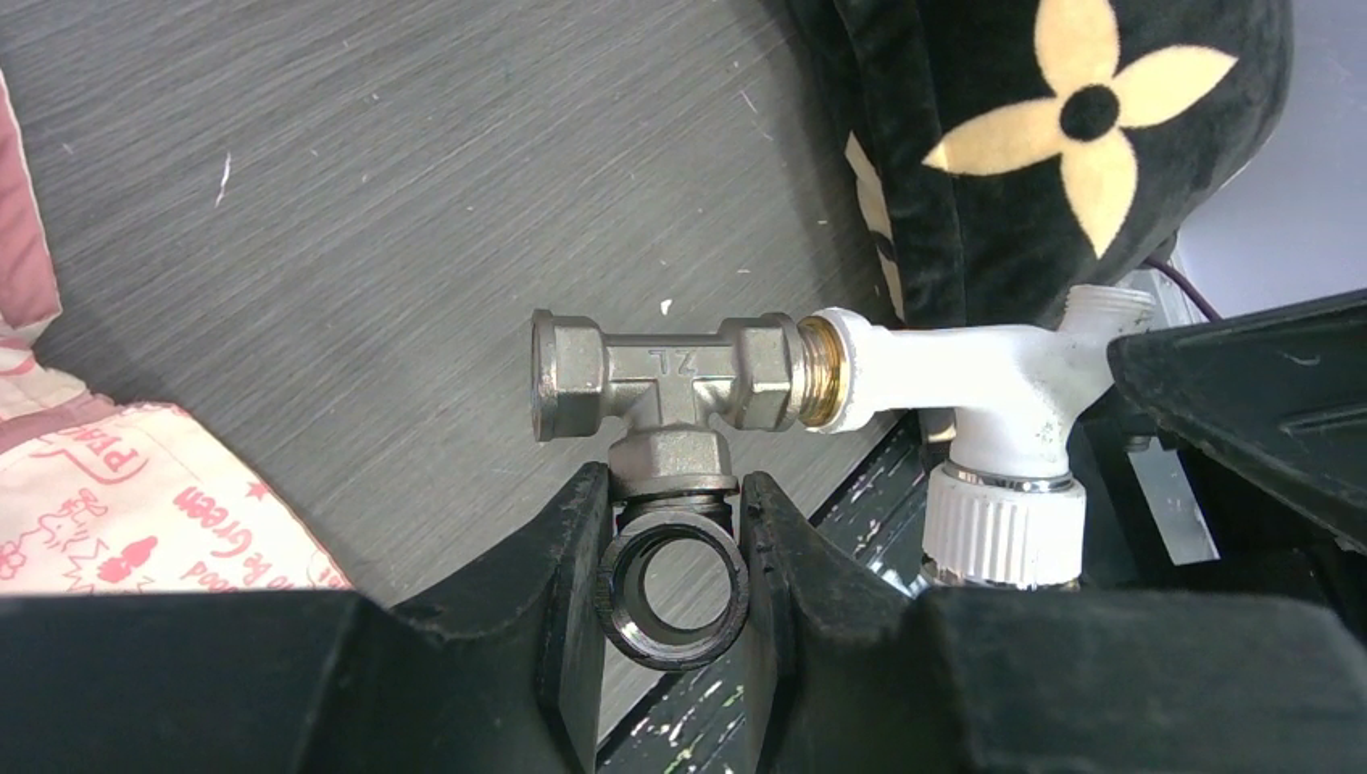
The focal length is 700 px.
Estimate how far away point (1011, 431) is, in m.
0.165
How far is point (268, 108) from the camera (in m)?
0.330
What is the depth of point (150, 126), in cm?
30.8
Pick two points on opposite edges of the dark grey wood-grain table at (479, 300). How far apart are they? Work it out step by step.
Physical size ≈ 47.4 cm
Edges: (65, 300), (876, 300)
Size in pixels = 876 − 65 = 811 px
